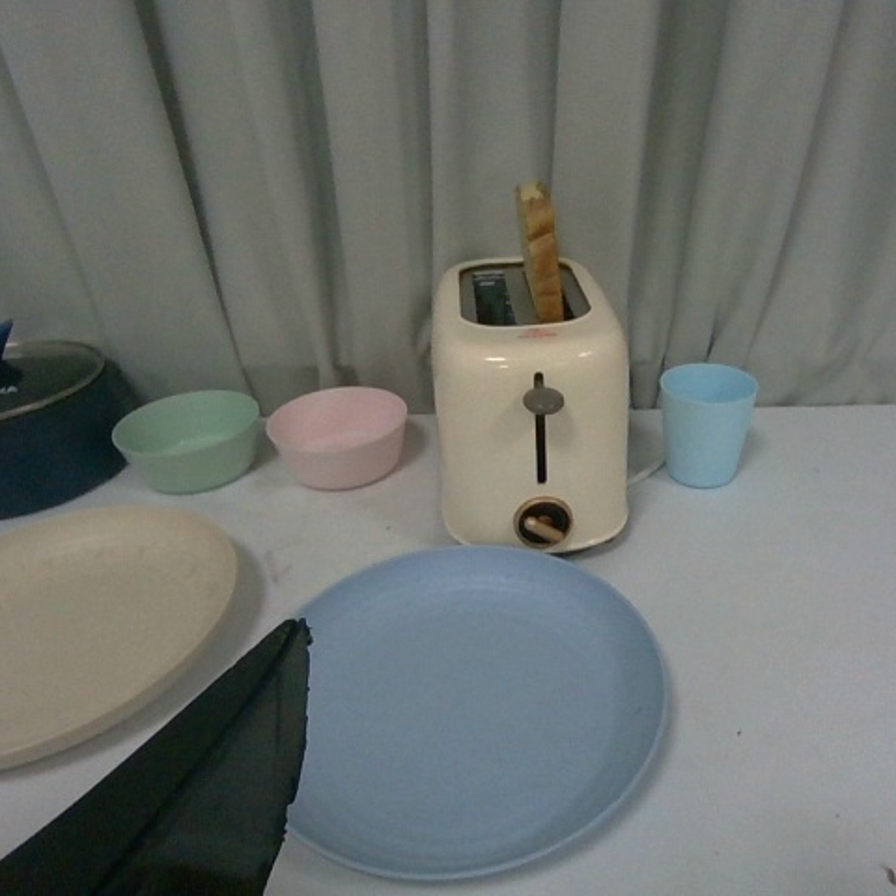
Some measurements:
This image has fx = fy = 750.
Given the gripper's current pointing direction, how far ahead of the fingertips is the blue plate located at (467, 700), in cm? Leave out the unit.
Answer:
21.5
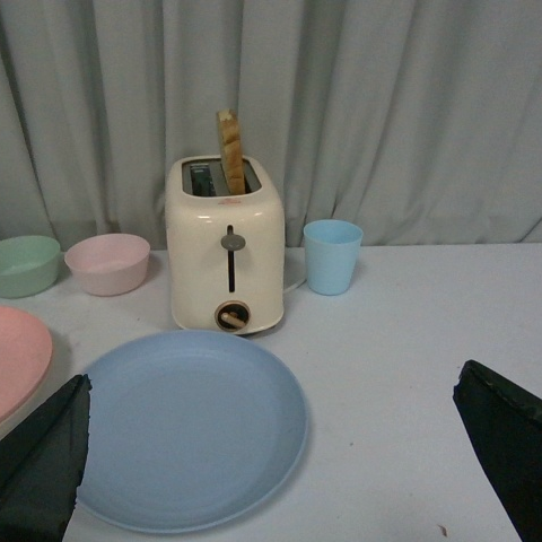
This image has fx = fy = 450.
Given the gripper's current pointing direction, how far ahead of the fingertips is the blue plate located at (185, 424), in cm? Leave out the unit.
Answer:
21.5
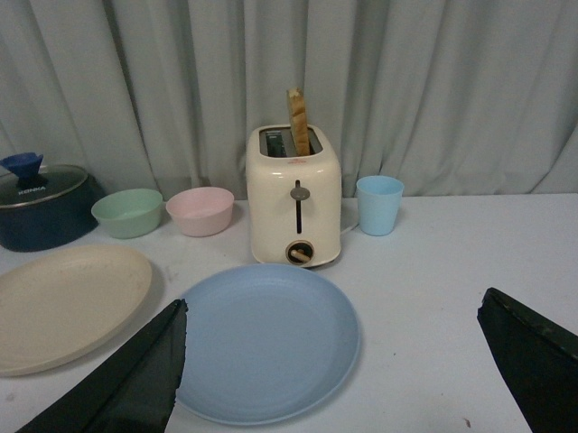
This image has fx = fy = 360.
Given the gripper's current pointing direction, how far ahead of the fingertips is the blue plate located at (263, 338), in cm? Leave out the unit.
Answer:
21.5
